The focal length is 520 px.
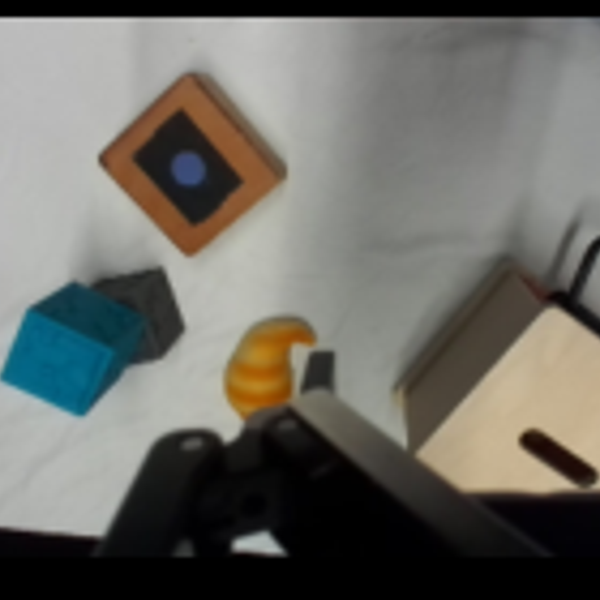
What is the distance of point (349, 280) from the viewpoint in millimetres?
406

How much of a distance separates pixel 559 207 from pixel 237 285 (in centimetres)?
25.4

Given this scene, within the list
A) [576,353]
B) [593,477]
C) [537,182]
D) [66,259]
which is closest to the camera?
[576,353]

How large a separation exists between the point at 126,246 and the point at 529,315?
0.990 feet

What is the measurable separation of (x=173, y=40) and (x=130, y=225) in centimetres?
13.6

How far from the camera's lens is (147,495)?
0.09 metres

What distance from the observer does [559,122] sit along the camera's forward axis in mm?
345

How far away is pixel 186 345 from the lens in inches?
17.48

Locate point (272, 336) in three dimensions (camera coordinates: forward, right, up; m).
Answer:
(0.415, -0.021, -0.029)

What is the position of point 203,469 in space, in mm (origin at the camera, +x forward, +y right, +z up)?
(101, -18, -32)

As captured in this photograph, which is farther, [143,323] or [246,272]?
[246,272]

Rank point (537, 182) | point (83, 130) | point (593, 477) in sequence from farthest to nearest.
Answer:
point (83, 130), point (537, 182), point (593, 477)

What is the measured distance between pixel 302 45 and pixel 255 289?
0.18m

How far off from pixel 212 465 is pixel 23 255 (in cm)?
39.2

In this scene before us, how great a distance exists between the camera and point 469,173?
1.201 feet

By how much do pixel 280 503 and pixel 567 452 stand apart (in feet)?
0.95

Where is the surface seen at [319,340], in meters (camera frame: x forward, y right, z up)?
(0.427, 0.017, -0.033)

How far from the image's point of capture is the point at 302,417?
10.4 cm

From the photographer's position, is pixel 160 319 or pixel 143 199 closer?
pixel 143 199

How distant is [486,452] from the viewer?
12.48 inches

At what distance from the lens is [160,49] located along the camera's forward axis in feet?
1.21

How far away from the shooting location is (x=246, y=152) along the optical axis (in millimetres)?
347
